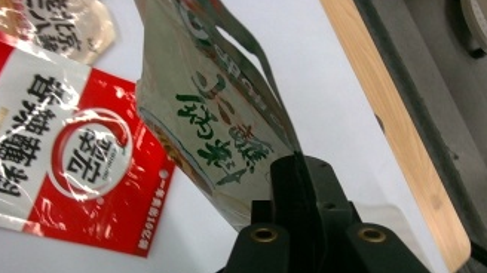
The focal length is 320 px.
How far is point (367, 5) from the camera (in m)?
1.423
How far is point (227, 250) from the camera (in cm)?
32.6
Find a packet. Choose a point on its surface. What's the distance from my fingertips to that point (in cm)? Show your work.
Where the fingertips would meet: at (295, 180), depth ≈ 11.2 cm
Packet: at (66, 166), depth ≈ 28.0 cm
Ahead = object depth - fingertip depth = 28.0 - 11.2 = 16.8 cm
Right of the fingertips ≈ -18.7 cm
Down from the fingertips ≈ -0.2 cm
Total distance = sqrt(ahead^2 + right^2 + down^2) = sqrt(16.8^2 + (-18.7)^2 + (-0.2)^2) = 25.1 cm
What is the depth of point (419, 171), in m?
0.490
